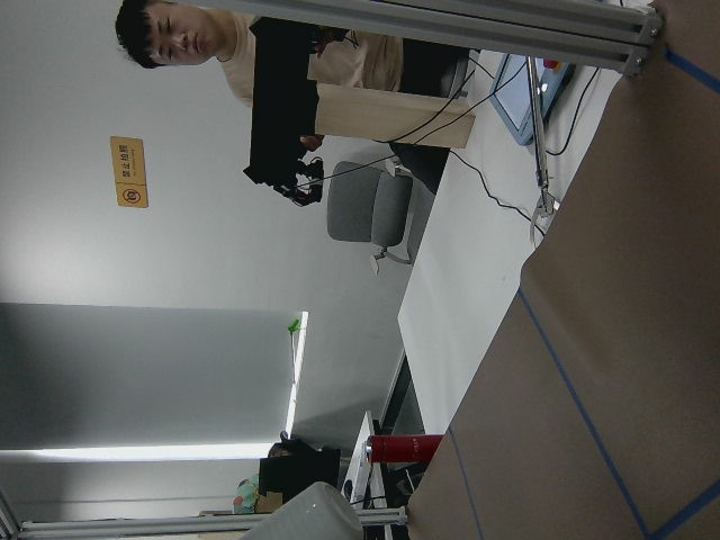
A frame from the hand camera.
At what distance from the camera does the spot at pixel 639,25 appear (metres)? Number only. Answer: 0.564
Measure the straight-line distance from the spot at pixel 703,367 to the spot at pixel 651,164. Answer in metres. Number only. Answer: 0.225
If I'm looking through this camera, how far away is the spot at pixel 330,72 (metres)? Number only. Answer: 1.597
Work out how far the spot at pixel 651,164 is from the camera's viewpoint. Answer in metres. Number only. Answer: 0.579
Out of the spot at pixel 703,367 and the spot at pixel 605,496, which is closer in? Answer: spot at pixel 703,367
Which would the camera see as farther away: the spot at pixel 479,343 or the spot at pixel 601,281? Answer: spot at pixel 479,343
How far is the spot at pixel 639,25 from the spot at pixel 330,72 (metres)? Number only. Answer: 1.158
